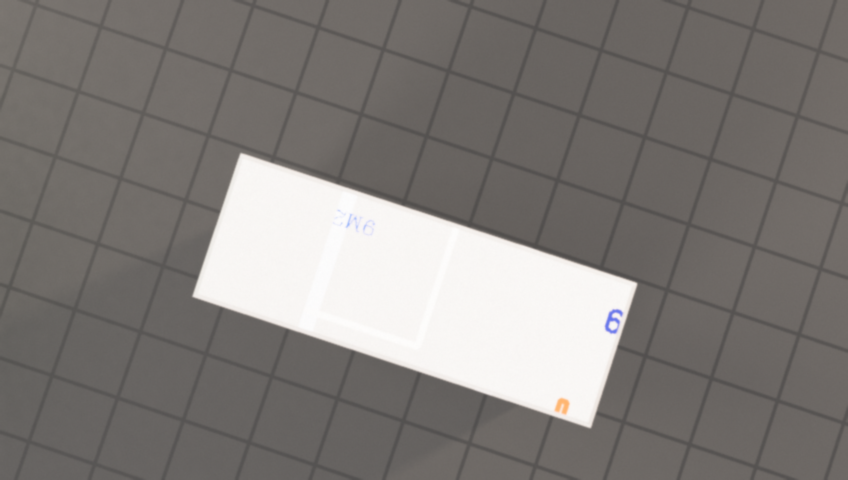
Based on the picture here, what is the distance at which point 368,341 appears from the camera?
9.10 inches

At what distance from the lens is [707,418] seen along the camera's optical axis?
1.054 ft

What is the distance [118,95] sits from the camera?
0.324m

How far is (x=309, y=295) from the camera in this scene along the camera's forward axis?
23.1 centimetres

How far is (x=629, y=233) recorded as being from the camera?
0.323 meters

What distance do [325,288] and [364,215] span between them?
0.014 meters

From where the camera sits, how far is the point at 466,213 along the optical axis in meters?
0.323

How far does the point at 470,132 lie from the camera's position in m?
0.324

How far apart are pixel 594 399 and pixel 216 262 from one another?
68mm

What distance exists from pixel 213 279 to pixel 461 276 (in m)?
0.042

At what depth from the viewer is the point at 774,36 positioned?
32.5cm

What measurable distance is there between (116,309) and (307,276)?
10.5 centimetres

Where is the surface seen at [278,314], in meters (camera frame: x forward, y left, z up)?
(0.231, 0.025, -0.013)

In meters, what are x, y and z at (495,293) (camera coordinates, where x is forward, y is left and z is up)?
(0.231, -0.012, -0.009)

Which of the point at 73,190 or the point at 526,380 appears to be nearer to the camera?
the point at 526,380

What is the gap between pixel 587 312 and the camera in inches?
9.11

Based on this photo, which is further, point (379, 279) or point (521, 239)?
point (521, 239)

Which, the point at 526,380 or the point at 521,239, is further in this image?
the point at 521,239

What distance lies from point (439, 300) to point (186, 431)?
0.113 metres

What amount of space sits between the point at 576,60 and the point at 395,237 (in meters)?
0.110

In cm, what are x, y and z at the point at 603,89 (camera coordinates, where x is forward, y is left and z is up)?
(32.4, -4.3, 3.6)
